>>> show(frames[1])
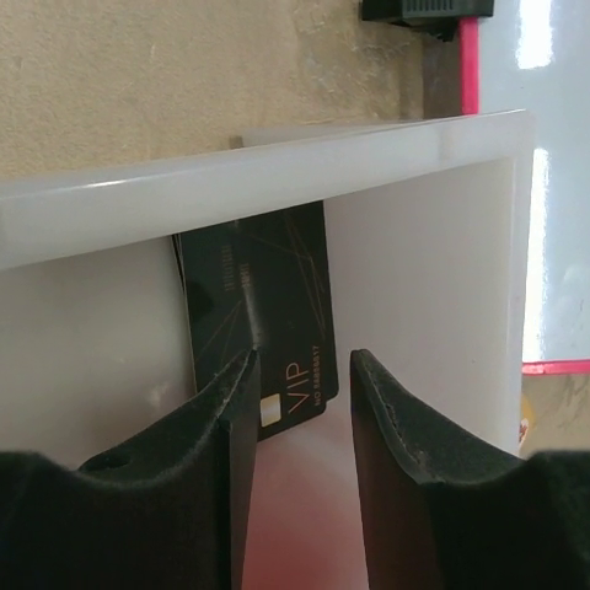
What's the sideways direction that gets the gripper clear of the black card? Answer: Right.
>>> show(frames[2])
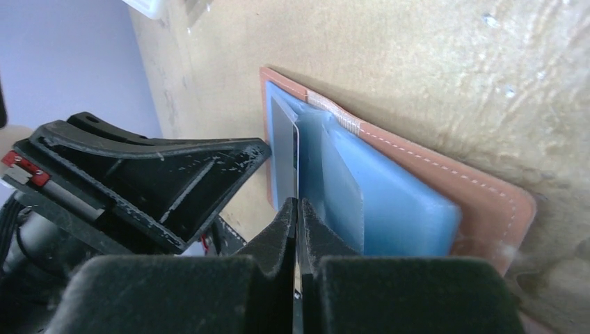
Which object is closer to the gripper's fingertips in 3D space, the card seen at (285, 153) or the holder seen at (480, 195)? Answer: The card.
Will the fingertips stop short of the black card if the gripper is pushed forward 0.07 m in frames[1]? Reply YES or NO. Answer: NO.
